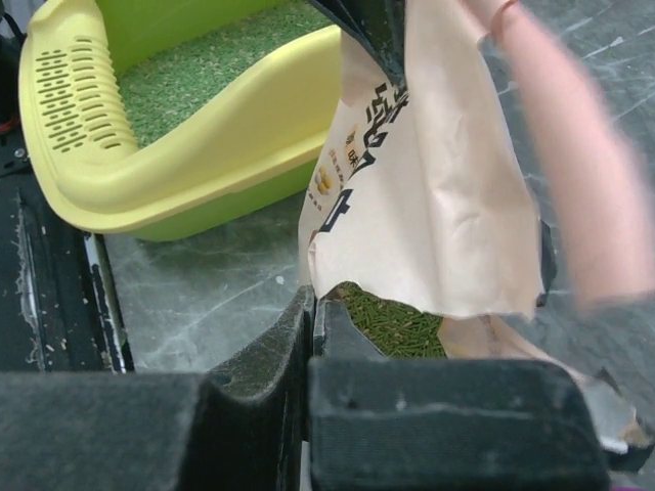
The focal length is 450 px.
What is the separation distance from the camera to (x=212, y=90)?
452 millimetres

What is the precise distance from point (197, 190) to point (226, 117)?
58mm

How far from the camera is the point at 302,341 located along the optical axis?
10.6 centimetres

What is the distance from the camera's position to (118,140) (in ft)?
1.130

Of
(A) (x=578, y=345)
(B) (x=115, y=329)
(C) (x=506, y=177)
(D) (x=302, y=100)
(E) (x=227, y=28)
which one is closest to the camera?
(C) (x=506, y=177)

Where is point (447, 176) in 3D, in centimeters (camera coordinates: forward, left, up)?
(11.5, -3.1, 1.8)

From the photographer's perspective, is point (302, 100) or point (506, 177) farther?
point (302, 100)

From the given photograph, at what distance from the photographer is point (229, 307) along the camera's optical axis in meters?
0.369

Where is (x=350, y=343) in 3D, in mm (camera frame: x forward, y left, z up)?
(97, -5, -21)

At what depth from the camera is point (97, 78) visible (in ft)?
1.247

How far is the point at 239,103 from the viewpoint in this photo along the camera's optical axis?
0.285 metres

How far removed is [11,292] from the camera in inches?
15.41

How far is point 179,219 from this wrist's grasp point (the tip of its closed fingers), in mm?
229

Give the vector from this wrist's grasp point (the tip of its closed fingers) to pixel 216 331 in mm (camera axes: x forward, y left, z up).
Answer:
(213, 88, -52)

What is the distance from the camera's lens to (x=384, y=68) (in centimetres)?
16.6

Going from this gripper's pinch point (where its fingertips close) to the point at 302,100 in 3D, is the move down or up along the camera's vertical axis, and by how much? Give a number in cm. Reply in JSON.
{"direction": "up", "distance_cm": 11.5}

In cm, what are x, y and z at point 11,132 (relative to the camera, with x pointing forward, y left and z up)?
(46.1, 32.6, 11.7)

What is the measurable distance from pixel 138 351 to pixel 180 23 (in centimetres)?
34.4

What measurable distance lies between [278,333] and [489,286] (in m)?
0.054

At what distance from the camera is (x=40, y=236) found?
415 mm

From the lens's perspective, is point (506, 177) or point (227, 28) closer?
point (506, 177)

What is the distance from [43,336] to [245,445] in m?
0.399

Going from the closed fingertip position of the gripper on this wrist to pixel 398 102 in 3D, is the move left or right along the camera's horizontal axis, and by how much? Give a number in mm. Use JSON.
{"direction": "right", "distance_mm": 28}

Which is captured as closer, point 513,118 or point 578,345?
point 578,345

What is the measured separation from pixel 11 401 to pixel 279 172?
0.965 ft

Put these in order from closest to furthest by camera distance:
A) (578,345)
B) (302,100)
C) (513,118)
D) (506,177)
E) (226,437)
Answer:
(226,437), (506,177), (302,100), (578,345), (513,118)

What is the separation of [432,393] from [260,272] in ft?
1.155
